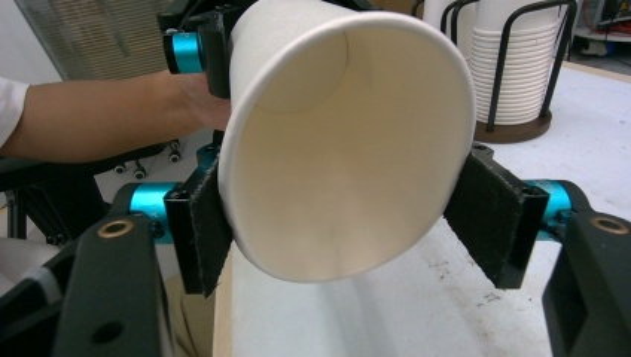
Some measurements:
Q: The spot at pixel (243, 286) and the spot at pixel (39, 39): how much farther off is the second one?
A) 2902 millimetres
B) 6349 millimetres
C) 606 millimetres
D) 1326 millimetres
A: D
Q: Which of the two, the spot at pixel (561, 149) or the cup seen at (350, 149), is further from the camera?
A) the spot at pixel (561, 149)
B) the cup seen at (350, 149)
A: A
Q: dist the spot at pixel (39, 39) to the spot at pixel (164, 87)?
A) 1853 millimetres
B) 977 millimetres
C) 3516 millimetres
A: A
